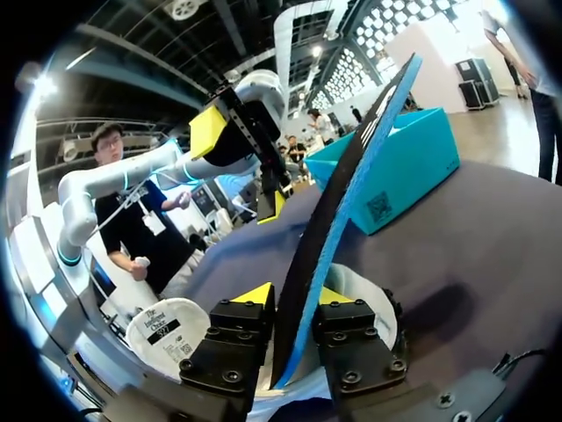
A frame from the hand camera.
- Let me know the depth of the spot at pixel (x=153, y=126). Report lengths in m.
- 4.5 m
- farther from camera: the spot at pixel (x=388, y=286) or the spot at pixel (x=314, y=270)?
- the spot at pixel (x=388, y=286)
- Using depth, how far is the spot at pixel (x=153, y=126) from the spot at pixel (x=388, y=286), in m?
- 7.3 m
